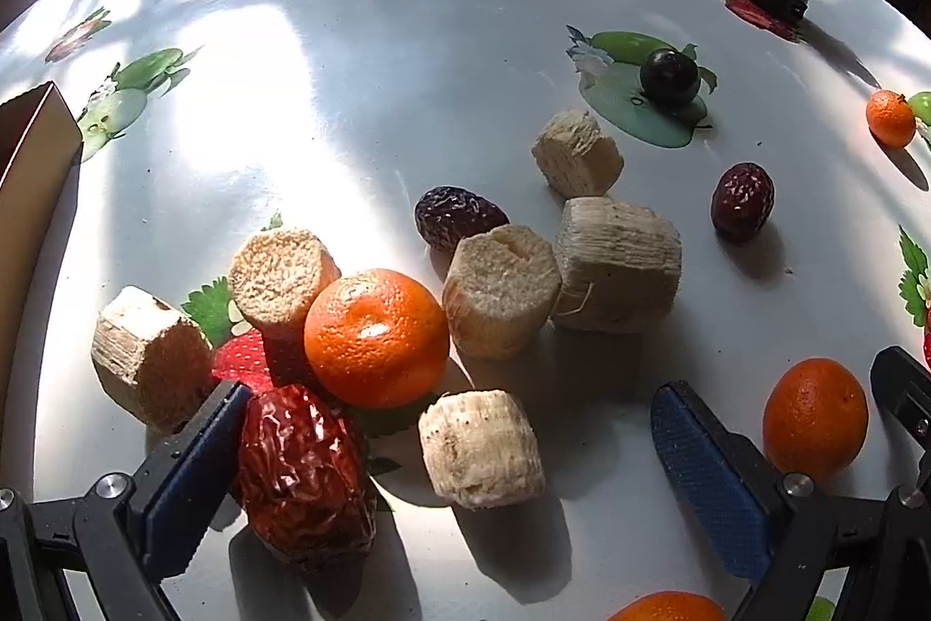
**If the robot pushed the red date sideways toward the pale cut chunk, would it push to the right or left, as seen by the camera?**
right

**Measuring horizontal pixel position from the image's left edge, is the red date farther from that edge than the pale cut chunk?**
no

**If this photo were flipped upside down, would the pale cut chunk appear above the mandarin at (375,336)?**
yes

